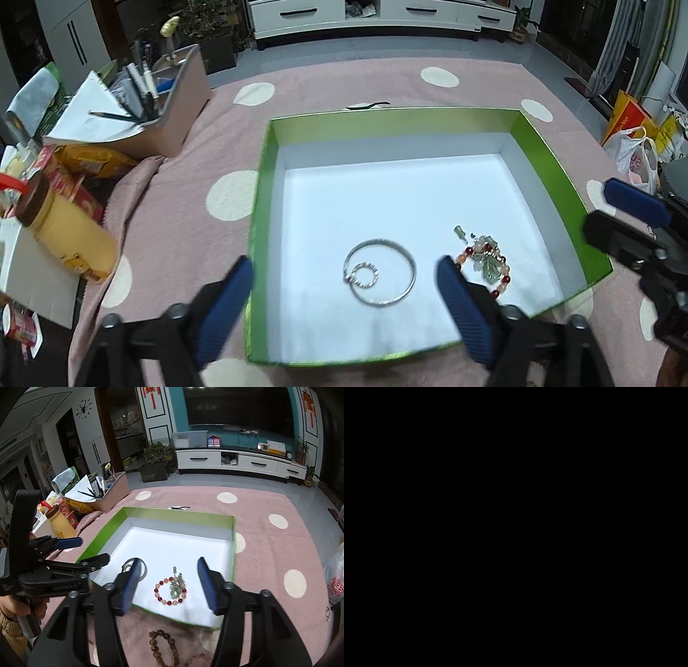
Of the surface at (127, 440) and the surface at (247, 478), the lower depth value goes to the surface at (247, 478).
As far as I can tell, the surface at (254, 458) is 1.28 m from the camera.
Relative to the camera, the surface at (161, 631) sits at a depth of 0.16 m.
Depth comparison of the surface at (224, 482) and the surface at (83, 502): the farther is the surface at (224, 482).
